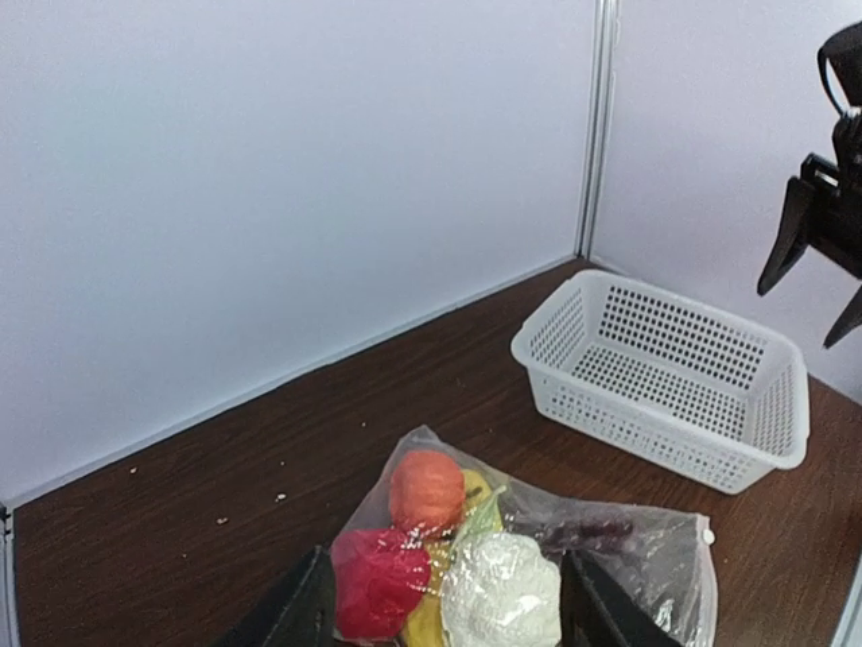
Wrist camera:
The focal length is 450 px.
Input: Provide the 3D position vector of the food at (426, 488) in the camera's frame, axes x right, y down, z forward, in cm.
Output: (-1.3, 12.2, 35.3)
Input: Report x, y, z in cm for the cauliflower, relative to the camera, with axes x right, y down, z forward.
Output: (4.0, 16.9, 27.3)
